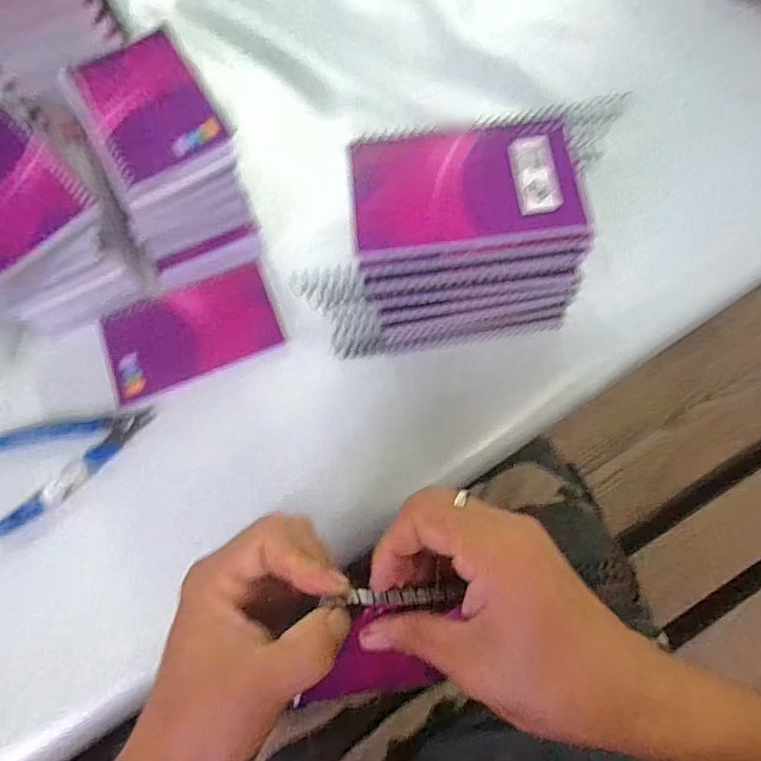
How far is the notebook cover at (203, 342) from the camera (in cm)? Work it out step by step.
Edges: (108, 365), (271, 296)
True size: about 13.3 cm
Size in the image = sqrt((271 - 108)^2 + (365 - 296)^2) = 177 px
Focal length: about 510 px
Distance = focal length * true size / size in the image = 510 * 13.3 / 177 = 38.3 cm
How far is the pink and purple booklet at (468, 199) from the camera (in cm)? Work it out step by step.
Edges: (352, 206), (580, 180)
True size: about 13.3 cm
Size in the image = sqrt((580 - 352)^2 + (206 - 180)^2) = 229 px
Distance = focal length * true size / size in the image = 510 * 13.3 / 229 = 29.6 cm
